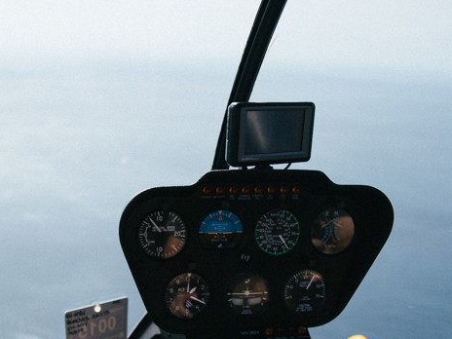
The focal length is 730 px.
what length is the instrument panel
(Unit: m)
Answer: 0.5
